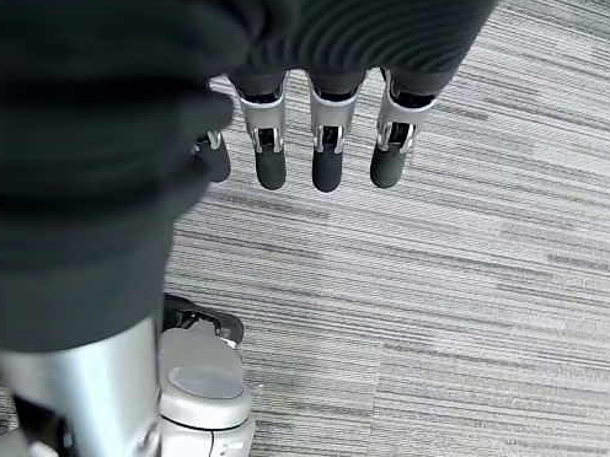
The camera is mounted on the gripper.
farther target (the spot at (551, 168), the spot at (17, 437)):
The spot at (551, 168)
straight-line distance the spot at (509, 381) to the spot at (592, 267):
262 mm
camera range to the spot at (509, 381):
656 mm
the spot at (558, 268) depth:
704 mm
